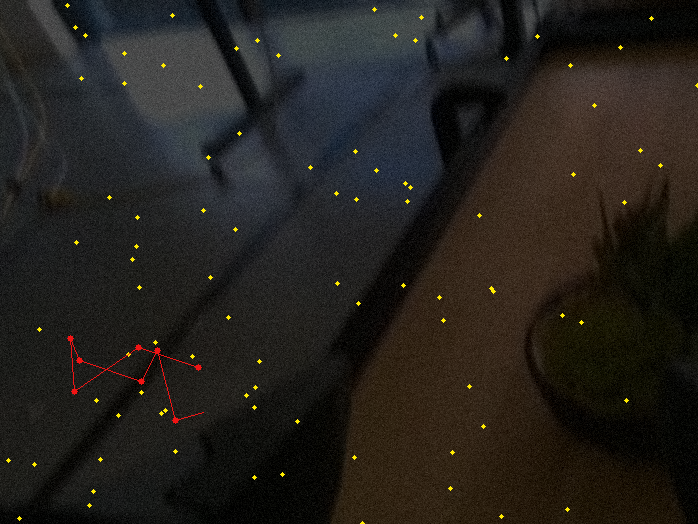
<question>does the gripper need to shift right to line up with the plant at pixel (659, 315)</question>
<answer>Yes.</answer>
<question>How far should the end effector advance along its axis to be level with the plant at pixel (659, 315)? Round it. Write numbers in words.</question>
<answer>Eighteen centimetres.</answer>
